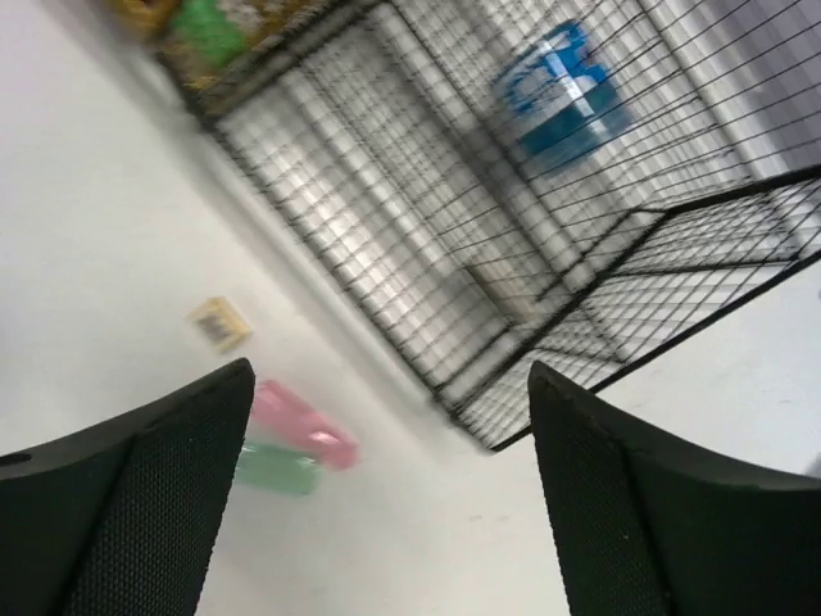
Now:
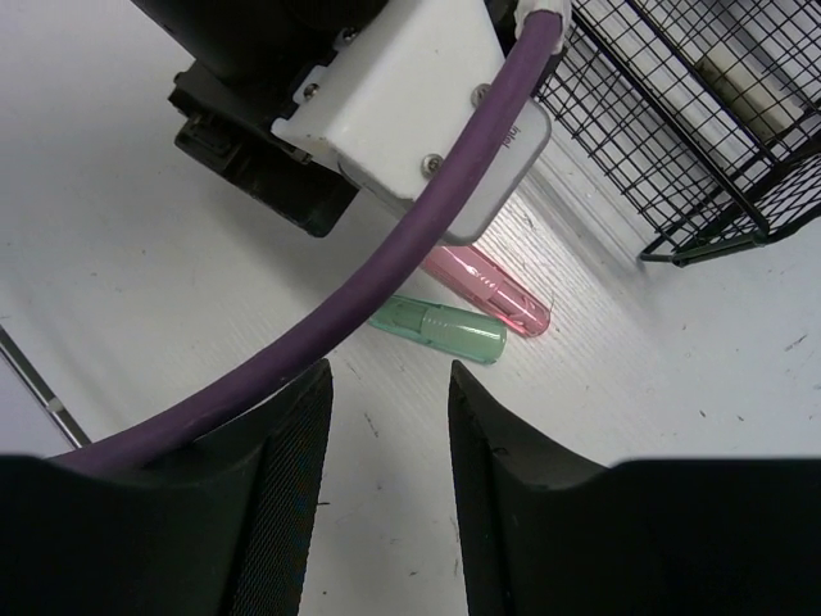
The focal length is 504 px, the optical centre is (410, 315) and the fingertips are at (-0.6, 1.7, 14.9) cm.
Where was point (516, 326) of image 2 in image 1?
[328, 461]
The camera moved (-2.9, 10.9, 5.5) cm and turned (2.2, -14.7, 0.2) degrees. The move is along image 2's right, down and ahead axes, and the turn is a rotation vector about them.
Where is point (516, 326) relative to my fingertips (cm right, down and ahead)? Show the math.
In image 1: (328, 461)
Lens distortion: small
Without the rotation = (328, 461) rotated by (-2.2, 14.7, -0.2) degrees = (459, 481)
Disparity in y = 481 - 326 = 155 px
Pixels from centre = 481 - 315 = 166 px
Depth = (focal length * move down - pixels from centre * move ahead) / disparity = (504 * 10.9 - 166 * 5.5) / 155 = (5493.6 - 913) / 155 = 4580.6 / 155 = 29.6 cm
Right of the camera = (x - centre x) * depth / focal length = (516 - 410) * 29.6 / 504 = 6.2 cm
Down from the camera = (y - centre y) * depth / focal length = (326 - 315) * 29.6 / 504 = 0.6 cm
From the fingertips = (right, down, depth) - fingertips = (6.2, 0.6, 29.6) - (-0.6, 1.7, 14.9) = (6.8, -1.1, 14.7) cm
Would closing now pinch that exact spot? no
